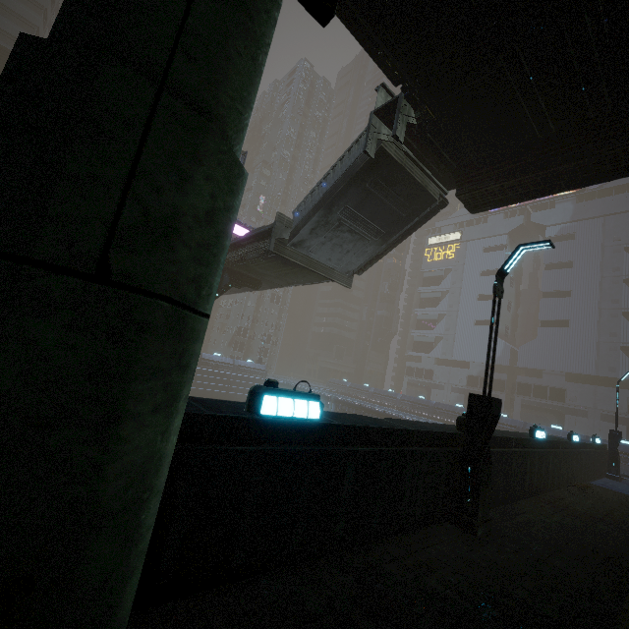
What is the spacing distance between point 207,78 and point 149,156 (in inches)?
17.3

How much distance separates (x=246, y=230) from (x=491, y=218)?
7221cm

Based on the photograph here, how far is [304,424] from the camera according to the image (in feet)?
15.9

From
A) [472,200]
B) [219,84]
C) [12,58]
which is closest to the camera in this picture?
[12,58]

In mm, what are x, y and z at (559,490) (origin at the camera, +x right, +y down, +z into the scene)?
(10367, 7459, 13297)

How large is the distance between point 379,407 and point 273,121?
2772 inches

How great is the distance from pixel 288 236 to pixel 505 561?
13261mm

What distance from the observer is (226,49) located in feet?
3.98

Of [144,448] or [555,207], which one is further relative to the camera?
[555,207]

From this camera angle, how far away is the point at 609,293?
56062mm

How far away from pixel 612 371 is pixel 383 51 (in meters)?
68.1

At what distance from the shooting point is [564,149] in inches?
381

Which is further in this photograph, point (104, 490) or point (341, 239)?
point (341, 239)

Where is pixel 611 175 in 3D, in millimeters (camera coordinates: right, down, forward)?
(9202, -4304, 9734)

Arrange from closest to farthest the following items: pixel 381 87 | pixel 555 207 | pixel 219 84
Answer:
pixel 219 84 → pixel 381 87 → pixel 555 207

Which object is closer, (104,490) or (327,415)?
(104,490)

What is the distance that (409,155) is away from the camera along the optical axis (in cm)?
1265

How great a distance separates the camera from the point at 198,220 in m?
1.10

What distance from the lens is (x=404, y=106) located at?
402 inches

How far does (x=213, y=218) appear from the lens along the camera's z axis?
1188 millimetres

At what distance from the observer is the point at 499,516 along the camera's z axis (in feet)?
28.0

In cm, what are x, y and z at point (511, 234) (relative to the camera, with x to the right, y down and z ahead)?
(4593, -1867, 7331)

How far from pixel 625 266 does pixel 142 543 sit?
78.2 meters
